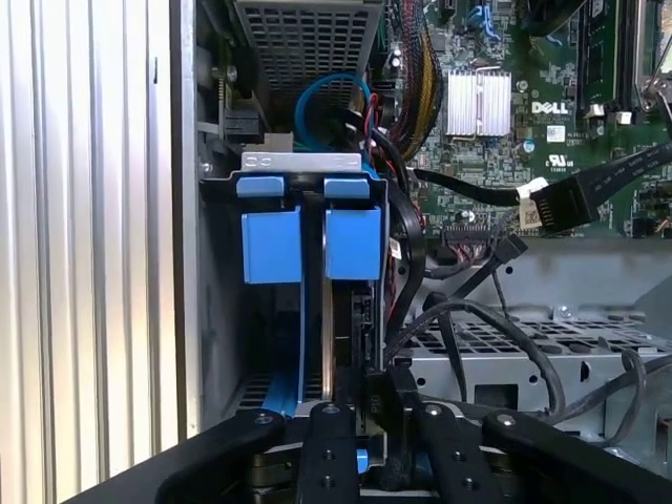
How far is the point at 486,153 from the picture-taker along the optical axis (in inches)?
11.43

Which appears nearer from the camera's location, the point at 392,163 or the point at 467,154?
the point at 392,163

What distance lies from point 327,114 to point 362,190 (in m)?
0.10

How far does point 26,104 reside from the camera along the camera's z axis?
0.969 feet

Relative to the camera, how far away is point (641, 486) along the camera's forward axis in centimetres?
7.6

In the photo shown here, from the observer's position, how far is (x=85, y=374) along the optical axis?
0.31 meters

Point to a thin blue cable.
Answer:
(300, 109)

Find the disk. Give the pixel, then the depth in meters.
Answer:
(352, 244), 0.154 meters

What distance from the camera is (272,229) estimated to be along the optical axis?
153 mm

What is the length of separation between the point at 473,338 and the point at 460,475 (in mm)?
191

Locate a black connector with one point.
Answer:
(548,205)

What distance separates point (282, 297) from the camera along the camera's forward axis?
0.30 meters

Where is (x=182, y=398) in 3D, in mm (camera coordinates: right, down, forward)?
(-54, 50, 144)

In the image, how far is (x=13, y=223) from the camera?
29.9cm

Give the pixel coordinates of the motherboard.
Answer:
[504,63]

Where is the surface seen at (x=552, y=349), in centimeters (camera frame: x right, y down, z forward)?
(12.0, 5.1, 22.9)

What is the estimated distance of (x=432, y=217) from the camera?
29.2cm

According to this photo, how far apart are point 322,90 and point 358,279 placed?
10.8cm

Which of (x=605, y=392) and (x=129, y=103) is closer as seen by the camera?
(x=605, y=392)

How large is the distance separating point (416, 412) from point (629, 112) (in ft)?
0.90

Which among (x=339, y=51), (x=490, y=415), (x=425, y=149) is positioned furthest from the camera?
(x=425, y=149)
